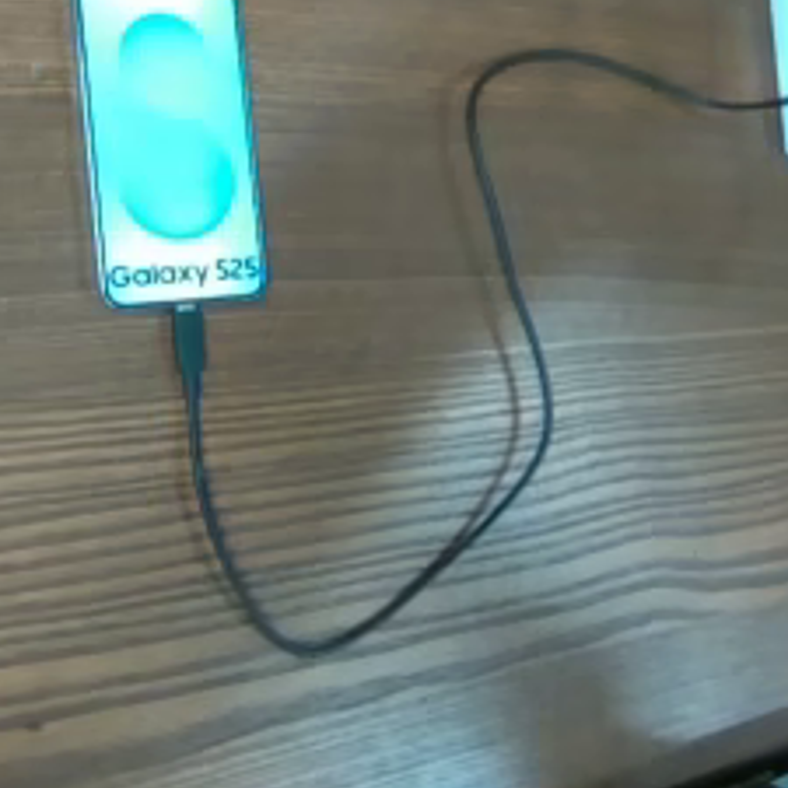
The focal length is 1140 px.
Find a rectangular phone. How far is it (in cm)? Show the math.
Position in the image: (155, 1)
Opposite edges: (84, 133), (252, 117)
Size in the image = √((252 − 84)² + (133 − 117)²) = 169 px
Real size ≈ 7.2 cm
Depth = focal length × real size / size in the image = 1140 × 7.2 / 169 = 48.6 cm
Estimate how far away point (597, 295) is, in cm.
57.0
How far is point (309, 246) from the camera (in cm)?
49.9
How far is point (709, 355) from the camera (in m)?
0.602
